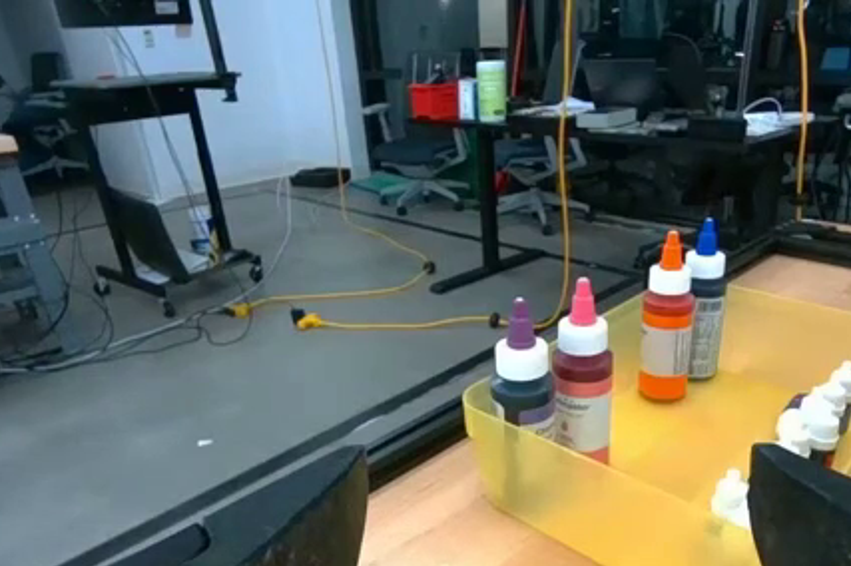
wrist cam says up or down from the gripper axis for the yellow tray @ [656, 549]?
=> down
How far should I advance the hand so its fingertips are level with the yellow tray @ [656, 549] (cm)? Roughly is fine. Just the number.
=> 16
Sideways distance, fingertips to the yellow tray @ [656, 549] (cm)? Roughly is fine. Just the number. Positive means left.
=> -6
